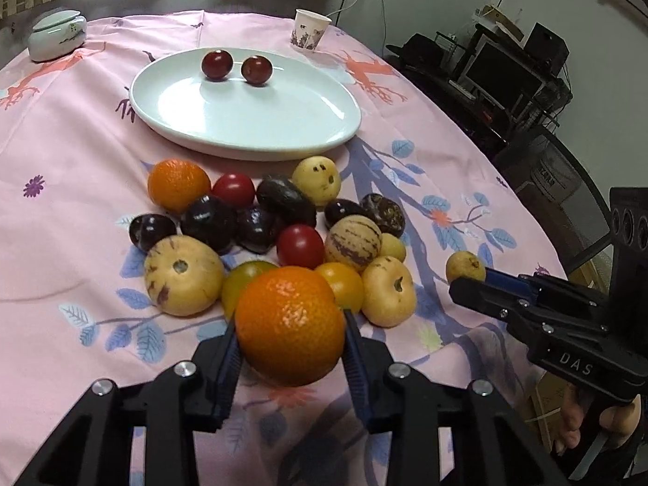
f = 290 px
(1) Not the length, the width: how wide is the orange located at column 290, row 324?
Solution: About 1.5 inches, judging by the image.
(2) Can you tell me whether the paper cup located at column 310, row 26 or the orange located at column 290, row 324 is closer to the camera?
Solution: The orange is nearer.
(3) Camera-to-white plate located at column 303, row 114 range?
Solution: Depth: 12.2 inches.
